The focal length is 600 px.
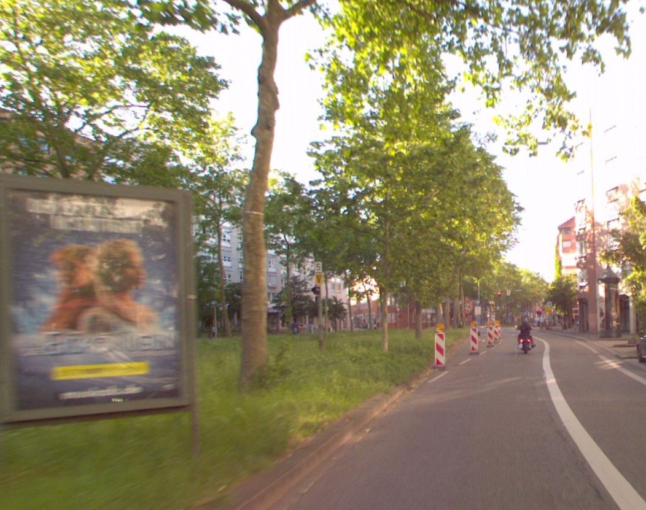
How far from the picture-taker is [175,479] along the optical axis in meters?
4.92

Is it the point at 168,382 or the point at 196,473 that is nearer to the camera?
the point at 196,473

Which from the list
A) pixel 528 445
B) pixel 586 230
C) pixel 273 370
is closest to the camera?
pixel 528 445

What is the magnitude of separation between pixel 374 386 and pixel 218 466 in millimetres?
6187

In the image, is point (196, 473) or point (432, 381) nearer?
point (196, 473)

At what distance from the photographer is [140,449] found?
5709mm

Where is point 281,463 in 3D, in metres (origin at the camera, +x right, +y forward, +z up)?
(-0.37, 5.95, -2.00)

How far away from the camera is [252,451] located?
6030mm

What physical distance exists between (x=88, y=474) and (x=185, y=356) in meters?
1.19

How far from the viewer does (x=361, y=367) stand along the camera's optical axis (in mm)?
12652

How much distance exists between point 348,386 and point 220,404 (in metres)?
3.95

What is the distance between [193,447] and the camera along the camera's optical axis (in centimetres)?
584

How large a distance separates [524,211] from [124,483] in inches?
1921

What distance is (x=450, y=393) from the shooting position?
12.1m

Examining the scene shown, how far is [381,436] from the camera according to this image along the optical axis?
7.74m

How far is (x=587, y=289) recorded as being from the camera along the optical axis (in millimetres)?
51823

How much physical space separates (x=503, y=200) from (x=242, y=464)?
118 feet

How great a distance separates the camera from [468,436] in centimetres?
738

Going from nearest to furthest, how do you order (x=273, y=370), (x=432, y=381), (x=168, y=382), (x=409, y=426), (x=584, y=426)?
(x=168, y=382) → (x=584, y=426) → (x=409, y=426) → (x=273, y=370) → (x=432, y=381)

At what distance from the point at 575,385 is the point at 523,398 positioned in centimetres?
260

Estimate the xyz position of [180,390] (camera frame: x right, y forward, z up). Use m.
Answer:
(-1.20, 5.79, -1.21)

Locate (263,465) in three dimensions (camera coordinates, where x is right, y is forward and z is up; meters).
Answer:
(-0.52, 5.79, -1.95)

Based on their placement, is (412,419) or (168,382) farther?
(412,419)
